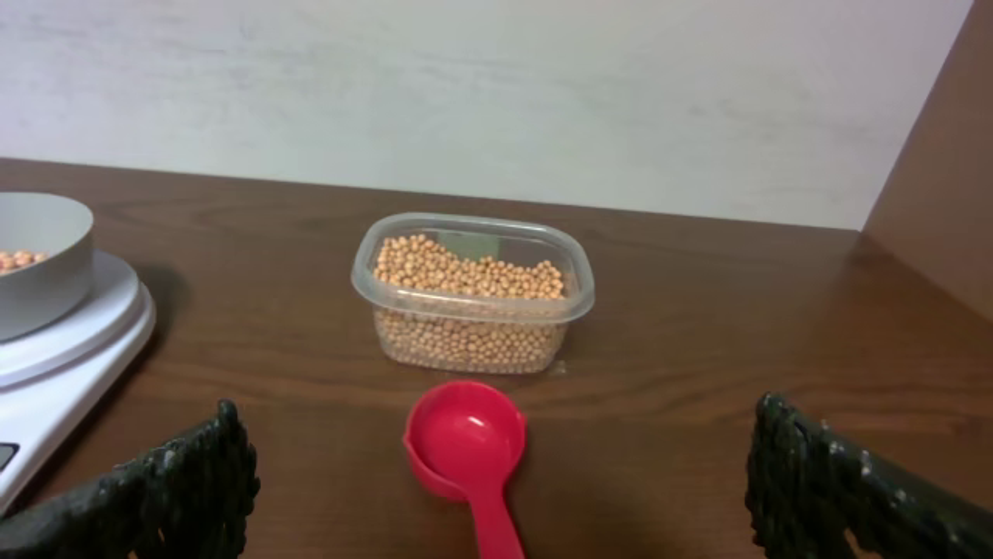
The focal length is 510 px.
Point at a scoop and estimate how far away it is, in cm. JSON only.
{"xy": [467, 426], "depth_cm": 29.2}
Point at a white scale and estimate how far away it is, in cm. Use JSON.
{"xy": [64, 362], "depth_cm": 28.2}
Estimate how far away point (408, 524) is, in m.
0.253
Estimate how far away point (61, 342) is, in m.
0.286
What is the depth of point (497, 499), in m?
0.238
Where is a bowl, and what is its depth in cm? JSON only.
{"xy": [47, 222], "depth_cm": 32.5}
